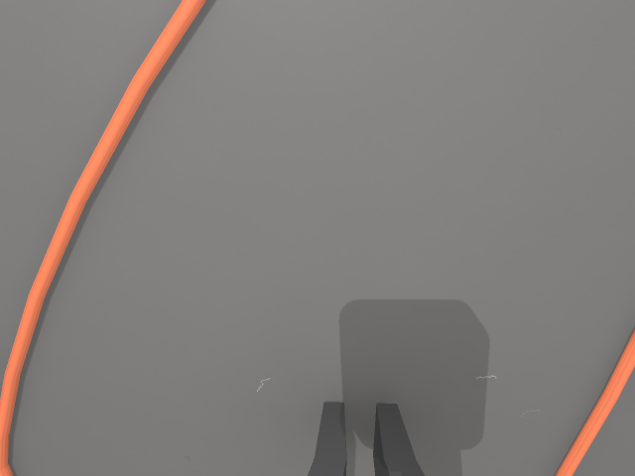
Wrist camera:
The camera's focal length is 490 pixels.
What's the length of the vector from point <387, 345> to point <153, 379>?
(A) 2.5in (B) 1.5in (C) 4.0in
(A)
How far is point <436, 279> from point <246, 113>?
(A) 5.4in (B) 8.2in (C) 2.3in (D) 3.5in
(C)
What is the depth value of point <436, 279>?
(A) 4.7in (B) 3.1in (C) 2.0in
(A)
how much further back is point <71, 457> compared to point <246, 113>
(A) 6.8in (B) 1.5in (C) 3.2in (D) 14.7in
(B)
